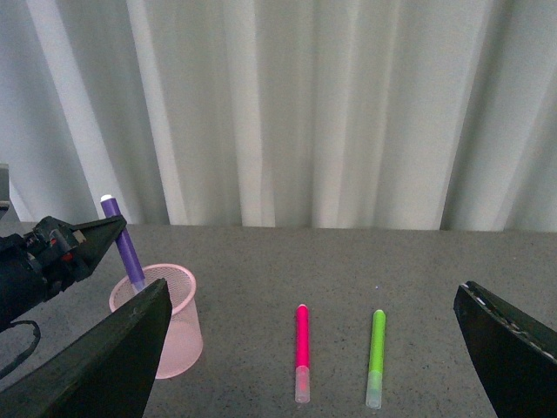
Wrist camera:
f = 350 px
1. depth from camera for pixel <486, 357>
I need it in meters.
About 0.086m.
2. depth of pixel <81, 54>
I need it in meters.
About 0.526m.
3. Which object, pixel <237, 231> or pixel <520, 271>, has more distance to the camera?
Pixel <237, 231>.
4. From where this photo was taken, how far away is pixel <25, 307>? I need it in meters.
About 0.274m.
